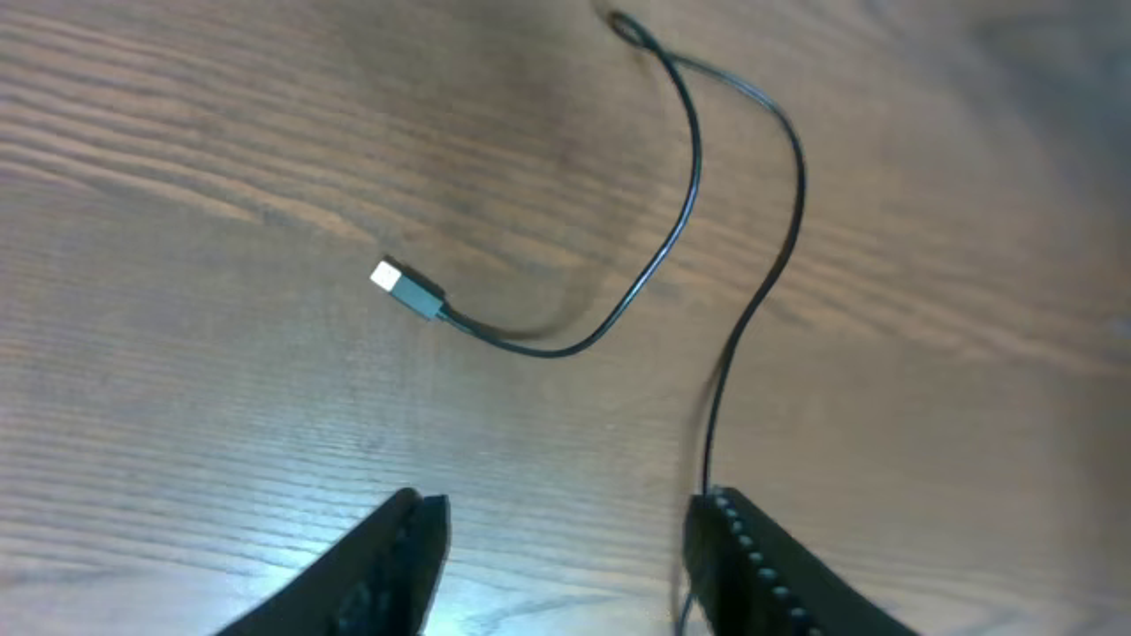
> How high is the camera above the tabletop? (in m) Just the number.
0.328
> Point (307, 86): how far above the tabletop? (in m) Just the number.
0.000
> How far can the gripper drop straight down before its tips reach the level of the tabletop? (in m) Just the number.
0.234
